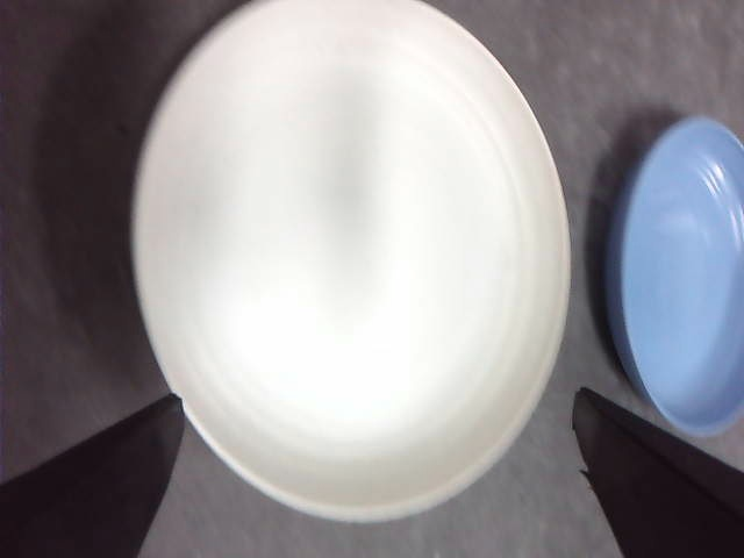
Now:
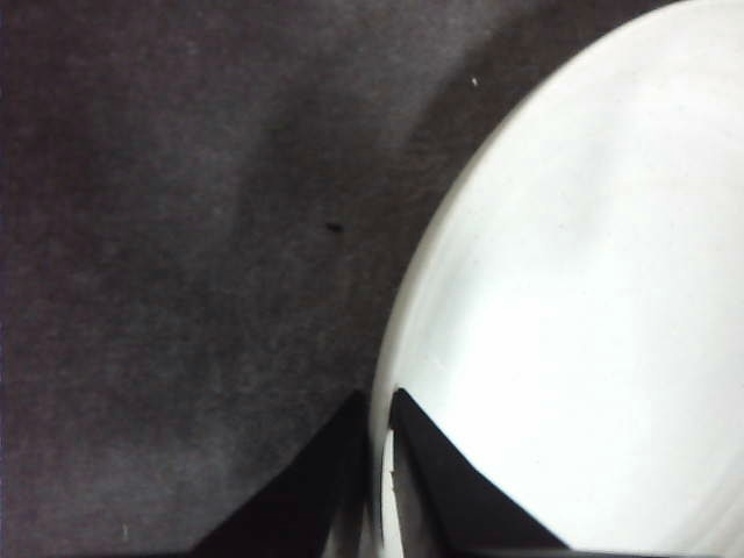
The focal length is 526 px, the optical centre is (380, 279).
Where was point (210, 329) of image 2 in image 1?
[33, 192]
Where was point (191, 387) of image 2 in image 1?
[19, 233]
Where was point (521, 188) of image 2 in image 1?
[259, 112]
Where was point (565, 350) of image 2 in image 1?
[313, 227]
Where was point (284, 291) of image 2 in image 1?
[88, 170]
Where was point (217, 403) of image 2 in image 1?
[41, 247]
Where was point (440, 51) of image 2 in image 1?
[190, 24]
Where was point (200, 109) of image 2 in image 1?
[22, 47]
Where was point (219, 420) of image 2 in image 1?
[42, 260]
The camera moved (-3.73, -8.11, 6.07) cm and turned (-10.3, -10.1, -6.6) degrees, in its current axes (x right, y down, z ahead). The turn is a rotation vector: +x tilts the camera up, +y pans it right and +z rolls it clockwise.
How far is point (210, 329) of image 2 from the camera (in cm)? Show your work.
Match in image 1: (33, 192)
Lens distortion: small
Corrected for the turn = (33, 192) rotated by (10.3, 10.1, 6.6) degrees = (156, 70)
Shift in y = 70 - 329 = -259 px
Pixels from centre = 70 - 279 = -209 px
Depth = (focal length * move down - pixels from centre * move ahead) / shift = (526 * (-8.11) - (-209) * 6.07) / (-259) = (-4265.86 - (-1268.63)) / (-259) = -2997.23 / (-259) = 11.6 cm
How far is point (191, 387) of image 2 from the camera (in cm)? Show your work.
Match in image 1: (19, 233)
Lens distortion: small
Corrected for the turn = (19, 233) rotated by (10.3, 10.1, 6.6) degrees = (144, 110)
Shift in y = 110 - 387 = -277 px
Pixels from centre = 110 - 279 = -169 px
Depth = (focal length * move down - pixels from centre * move ahead) / shift = (526 * (-8.11) - (-169) * 6.07) / (-277) = (-4265.86 - (-1025.83)) / (-277) = -3240.03 / (-277) = 11.7 cm
